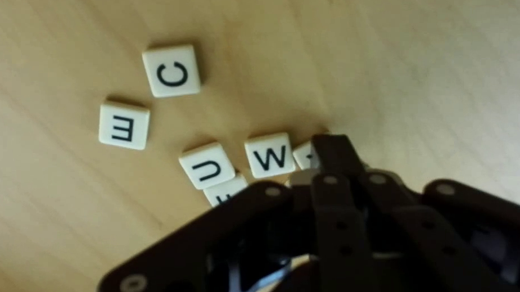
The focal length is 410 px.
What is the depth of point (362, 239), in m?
0.093
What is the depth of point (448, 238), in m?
0.093
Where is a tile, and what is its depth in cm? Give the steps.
Position in the image: (171, 65)
Edges: (146, 75), (197, 68)
Apparent span = √((197 - 146)² + (75 - 68)²) = 51 px
Actual span ≈ 1.9 cm
Depth = focal length · actual span / apparent span = 410 · 1.9 / 51 = 15.3 cm
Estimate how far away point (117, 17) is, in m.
0.146
